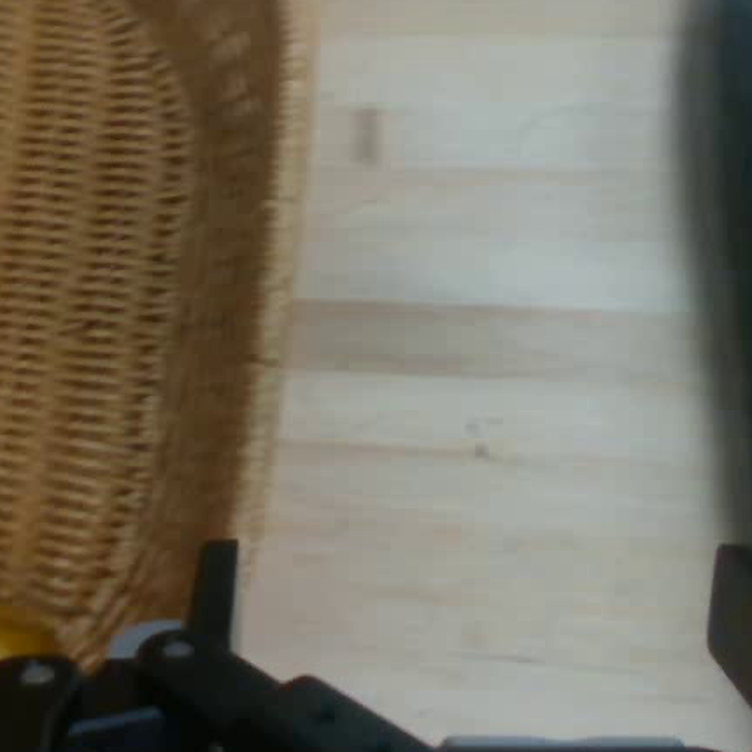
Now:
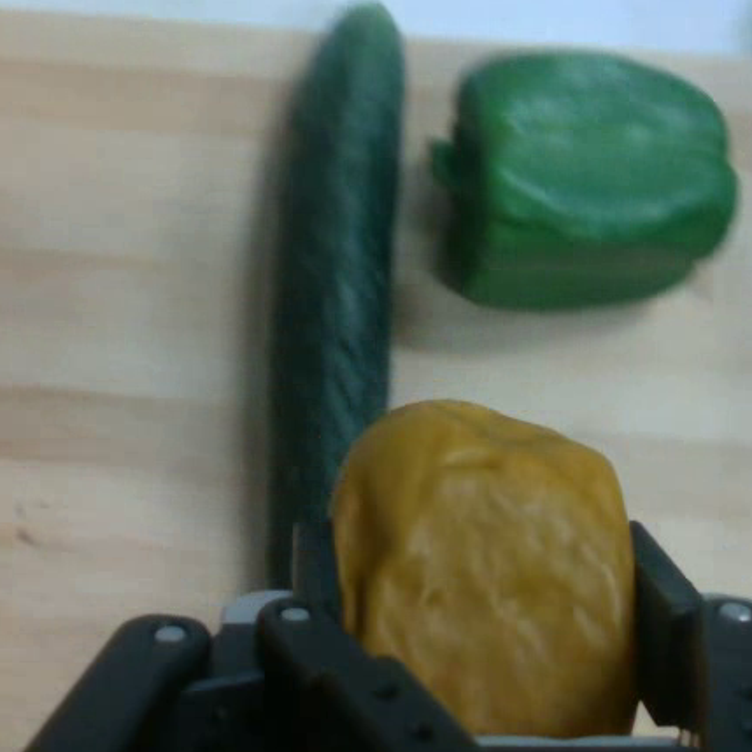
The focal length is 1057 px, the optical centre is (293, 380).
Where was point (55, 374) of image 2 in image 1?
[489, 291]
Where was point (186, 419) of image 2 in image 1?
[632, 328]
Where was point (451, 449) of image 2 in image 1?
out of view
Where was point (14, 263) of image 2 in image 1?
[434, 184]
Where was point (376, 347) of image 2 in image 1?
out of view
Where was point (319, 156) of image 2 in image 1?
out of view
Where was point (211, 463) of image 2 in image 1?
[664, 371]
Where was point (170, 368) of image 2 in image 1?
[609, 278]
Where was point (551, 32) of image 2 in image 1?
out of view
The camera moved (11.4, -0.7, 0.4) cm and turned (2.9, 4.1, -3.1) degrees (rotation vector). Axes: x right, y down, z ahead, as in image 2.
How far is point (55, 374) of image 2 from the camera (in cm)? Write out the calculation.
Match in image 1: (489, 291)
Lens distortion: small
Corrected for the turn = (489, 291) rotated by (-2.9, -4.1, 3.1) degrees = (414, 354)
Parallax in x = 414 - 55 = 359 px
Pixels from centre = 414 - 293 = 121 px
Depth = (focal length * move right - pixels from centre * move ahead) / parallax = (1057 * 11.4 - 121 * 0.4) / 359 = (12049.8 - 48.4) / 359 = 12001.4 / 359 = 33.4 cm
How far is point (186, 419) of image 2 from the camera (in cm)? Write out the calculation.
Match in image 1: (632, 328)
Lens distortion: small
Corrected for the turn = (632, 328) rotated by (-2.9, -4.1, 3.1) degrees = (551, 398)
Parallax in x = 551 - 186 = 365 px
Pixels from centre = 551 - 293 = 258 px
Depth = (focal length * move right - pixels from centre * move ahead) / parallax = (1057 * 11.4 - 258 * 0.4) / 365 = (12049.8 - 103.2) / 365 = 11946.6 / 365 = 32.7 cm
